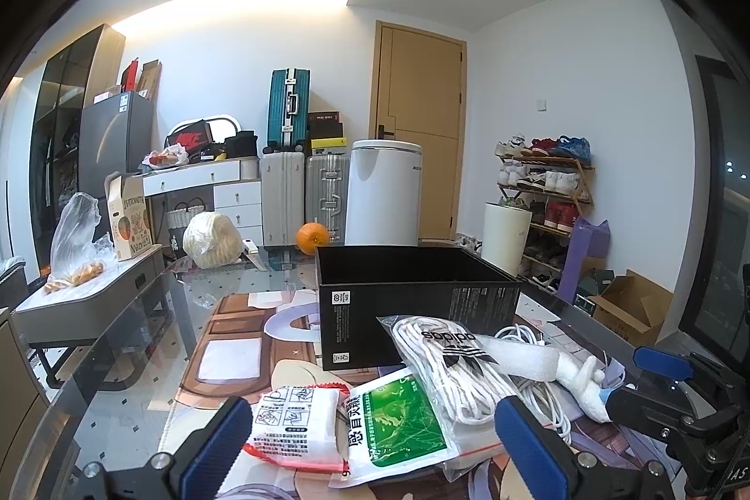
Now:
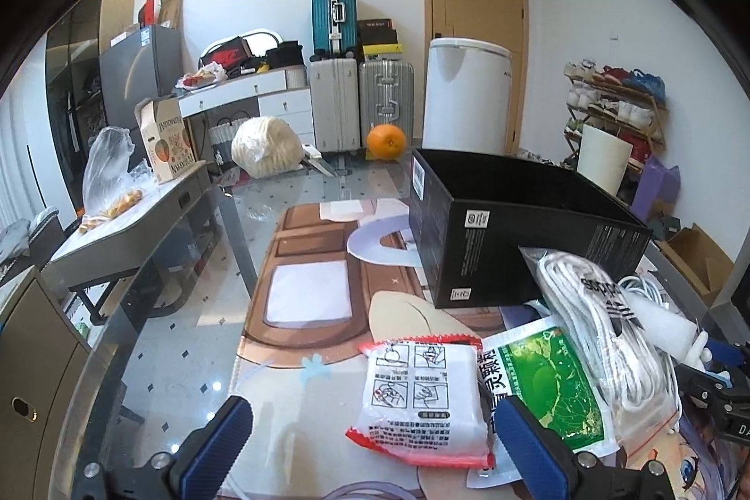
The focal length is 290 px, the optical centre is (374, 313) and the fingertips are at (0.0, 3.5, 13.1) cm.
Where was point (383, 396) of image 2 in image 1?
[264, 418]
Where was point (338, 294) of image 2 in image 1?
[251, 361]
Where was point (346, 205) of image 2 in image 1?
[269, 295]
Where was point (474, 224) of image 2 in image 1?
[339, 301]
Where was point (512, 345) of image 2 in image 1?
[373, 390]
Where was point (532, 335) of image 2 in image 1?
[391, 382]
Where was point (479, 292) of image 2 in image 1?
[358, 355]
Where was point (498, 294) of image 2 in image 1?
[377, 357]
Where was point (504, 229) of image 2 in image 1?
[366, 303]
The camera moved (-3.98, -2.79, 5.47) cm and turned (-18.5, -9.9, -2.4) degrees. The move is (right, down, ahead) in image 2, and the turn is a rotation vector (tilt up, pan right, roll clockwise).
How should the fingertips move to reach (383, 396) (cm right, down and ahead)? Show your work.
Same point in image 1: (264, 418)
Lens distortion: too large to triangulate
Depth by eye ≈ 11.4 cm
Right of the camera = (x - centre x) · depth / focal length = (383 - 374) · 11.4 / 290 = 0.4 cm
Down from the camera = (y - centre y) · depth / focal length = (396 - 313) · 11.4 / 290 = 3.3 cm
From the fingertips = (right, down, depth) - fingertips = (0.4, 3.3, 11.4) - (0.0, 3.5, 13.1) = (0.4, -0.2, -1.7) cm
Would the fingertips close on that exact spot? yes
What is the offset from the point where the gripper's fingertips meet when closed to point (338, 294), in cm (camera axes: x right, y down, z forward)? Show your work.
Same point in image 1: (251, 361)
Lens distortion: too large to triangulate
Depth by eye ≈ 19.4 cm
Right of the camera = (x - centre x) · depth / focal length = (338 - 374) · 19.4 / 290 = -2.4 cm
Down from the camera = (y - centre y) · depth / focal length = (294 - 313) · 19.4 / 290 = -1.3 cm
From the fingertips = (right, down, depth) - fingertips = (-2.4, -1.3, 19.4) - (0.0, 3.5, 13.1) = (-2.4, -4.8, 6.3) cm
Would the fingertips close on that exact spot? no
